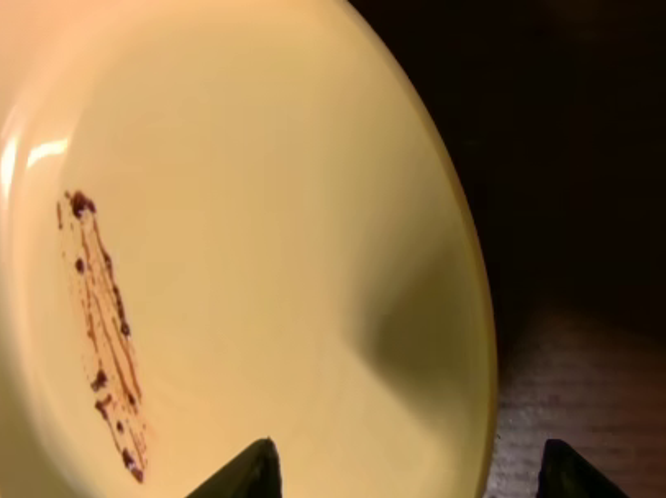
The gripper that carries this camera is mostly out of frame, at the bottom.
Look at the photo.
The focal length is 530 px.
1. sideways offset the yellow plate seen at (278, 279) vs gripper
The TCP must translate sideways to align with the yellow plate seen at (278, 279), by 3.1 centimetres left.
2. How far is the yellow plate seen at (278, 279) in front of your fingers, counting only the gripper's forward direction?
In the pointing direction, the distance still to close between the jaws and the yellow plate seen at (278, 279) is 4.8 centimetres.
